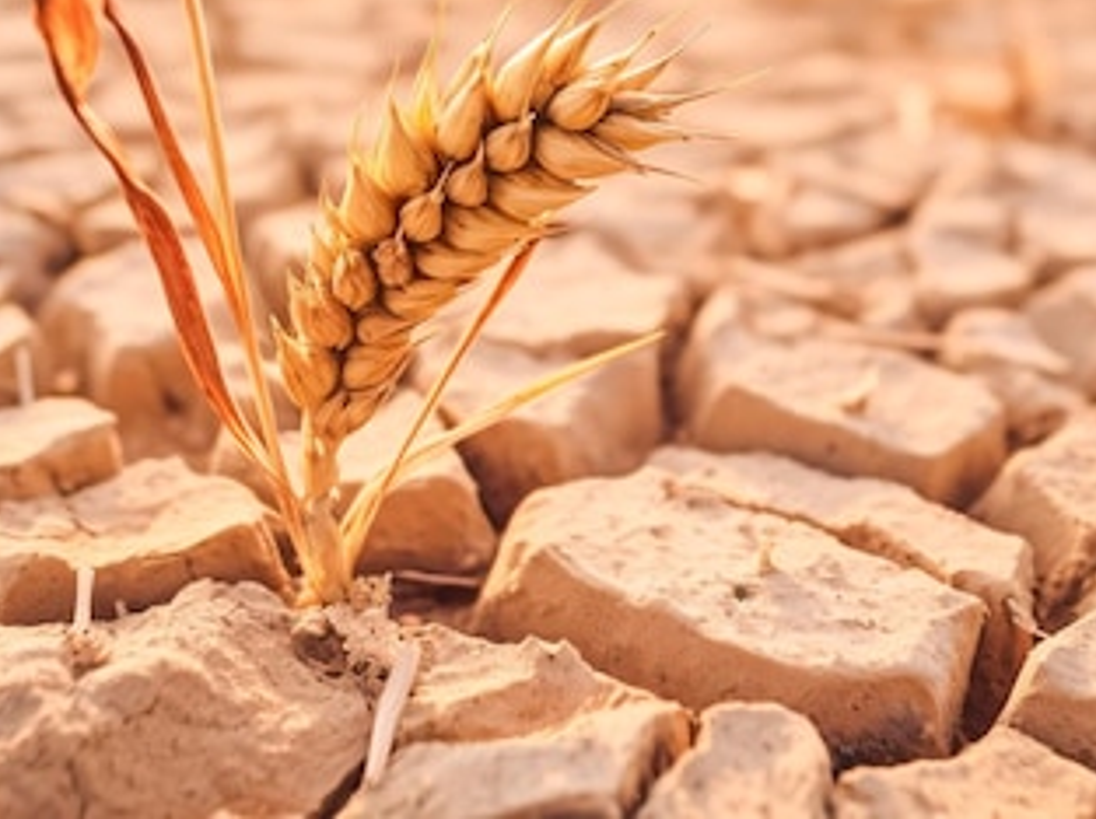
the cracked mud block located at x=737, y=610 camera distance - 30.1 cm.
